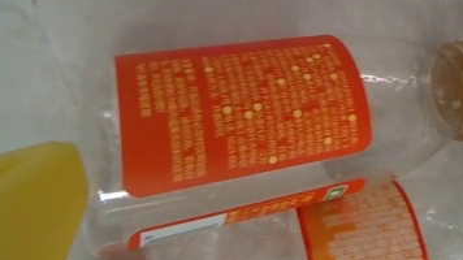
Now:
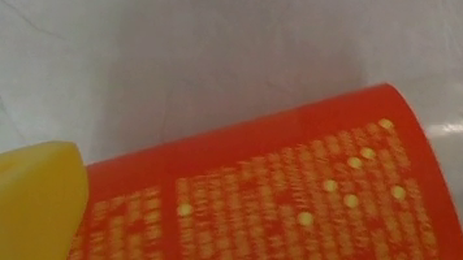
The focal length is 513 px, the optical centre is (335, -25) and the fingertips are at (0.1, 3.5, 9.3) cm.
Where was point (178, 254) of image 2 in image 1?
[207, 89]
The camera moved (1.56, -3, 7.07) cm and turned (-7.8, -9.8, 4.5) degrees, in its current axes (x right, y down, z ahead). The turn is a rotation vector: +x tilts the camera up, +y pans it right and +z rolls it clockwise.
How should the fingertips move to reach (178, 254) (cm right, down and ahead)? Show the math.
Match in image 1: (207, 89)
Lens distortion: small
Without the rotation = (207, 89) rotated by (7.8, 9.8, -4.5) degrees = (305, 21)
Shift in y = 21 - 254 = -233 px
Pixels from centre = 21 - (-25) = 46 px
Depth = (focal length × move down - pixels from centre × move ahead) / shift = (513 × (-3) - 46 × 7.07) / (-233) = (-1539 - 325.22) / (-233) = -1864.22 / (-233) = 8.0 cm
Right of the camera = (x - centre x) × depth / focal length = (178 - 335) × 8.0 / 513 = -2.4 cm
Down from the camera = (y - centre y) × depth / focal length = (254 - (-25)) × 8.0 / 513 = 4.4 cm
Offset = (right, down, depth) - fingertips = (-2.4, 4.4, 8.0) - (0.1, 3.5, 9.3) = (-2.5, 0.9, -1.3) cm
Is that point where the fingertips would close? maybe
